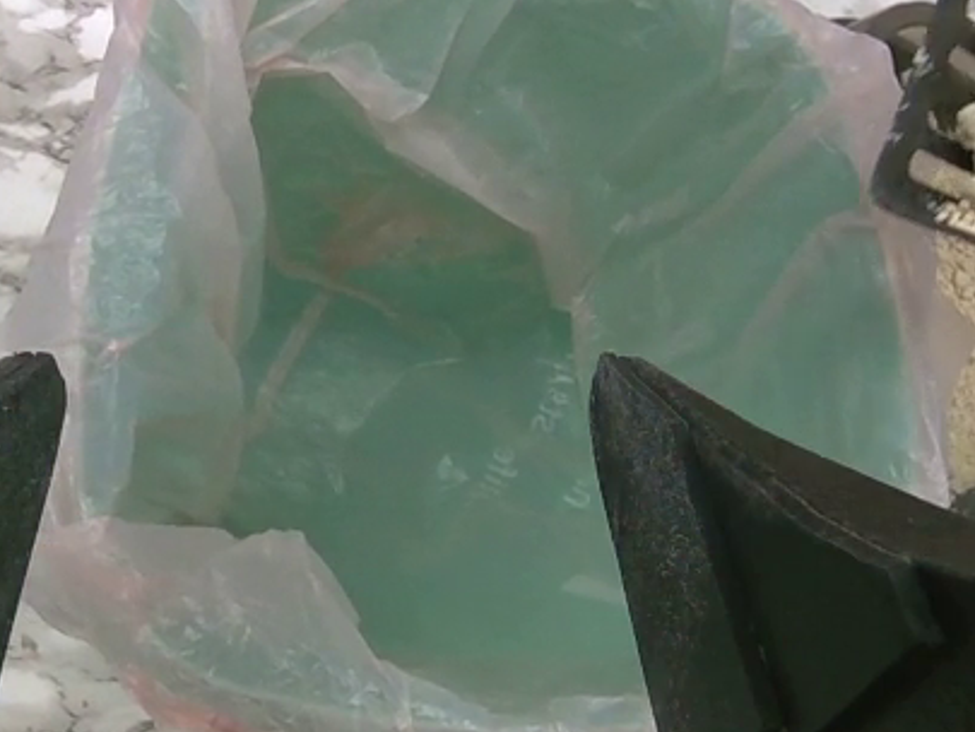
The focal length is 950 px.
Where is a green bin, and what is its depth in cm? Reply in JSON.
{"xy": [528, 393], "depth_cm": 42.9}
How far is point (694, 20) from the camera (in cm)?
28.7
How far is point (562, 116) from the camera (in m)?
0.330
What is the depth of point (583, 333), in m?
0.402
